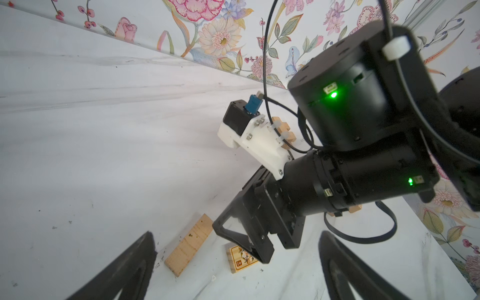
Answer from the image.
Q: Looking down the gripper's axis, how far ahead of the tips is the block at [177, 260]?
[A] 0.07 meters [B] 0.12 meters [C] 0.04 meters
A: A
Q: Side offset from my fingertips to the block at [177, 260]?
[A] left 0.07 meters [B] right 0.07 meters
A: A
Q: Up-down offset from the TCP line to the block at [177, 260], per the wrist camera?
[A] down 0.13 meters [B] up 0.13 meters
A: A
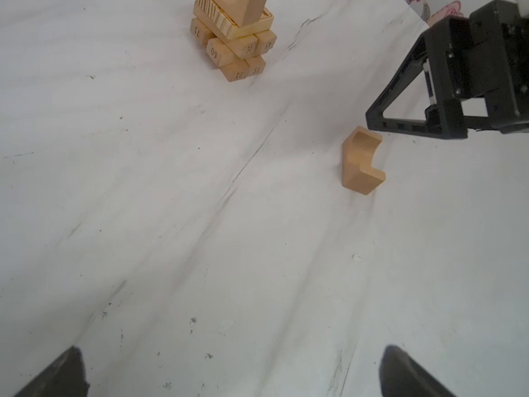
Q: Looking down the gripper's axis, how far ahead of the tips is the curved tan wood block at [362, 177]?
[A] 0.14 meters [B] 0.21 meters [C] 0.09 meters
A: B
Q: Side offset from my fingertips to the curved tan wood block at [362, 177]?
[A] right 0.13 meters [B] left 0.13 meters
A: A
